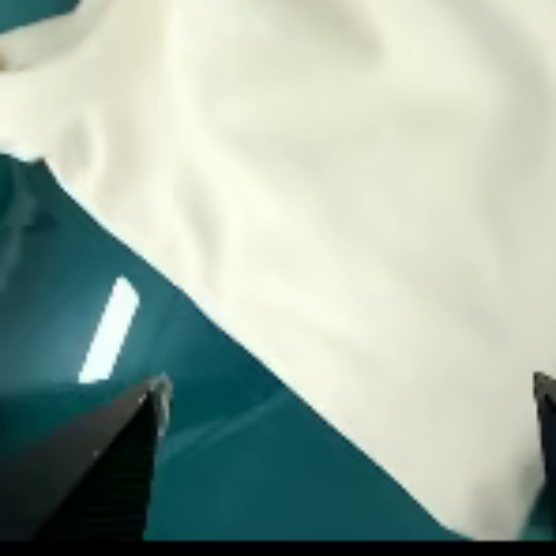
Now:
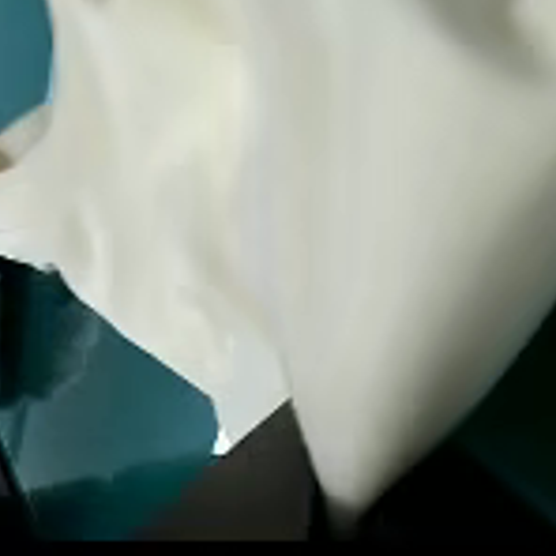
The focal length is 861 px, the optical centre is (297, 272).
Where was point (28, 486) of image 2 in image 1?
out of view
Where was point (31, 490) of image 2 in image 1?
out of view
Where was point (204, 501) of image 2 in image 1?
on the gripper
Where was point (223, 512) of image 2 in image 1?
on the gripper
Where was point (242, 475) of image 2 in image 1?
on the gripper
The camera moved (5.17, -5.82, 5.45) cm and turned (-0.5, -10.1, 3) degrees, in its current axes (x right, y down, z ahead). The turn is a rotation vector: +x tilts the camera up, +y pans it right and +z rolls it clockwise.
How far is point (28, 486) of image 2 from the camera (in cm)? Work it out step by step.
In image 1: out of view, so can't triangulate
Depth ≈ 58.3 cm
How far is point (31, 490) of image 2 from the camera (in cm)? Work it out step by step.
In image 1: out of view, so can't triangulate
Depth ≈ 57.8 cm
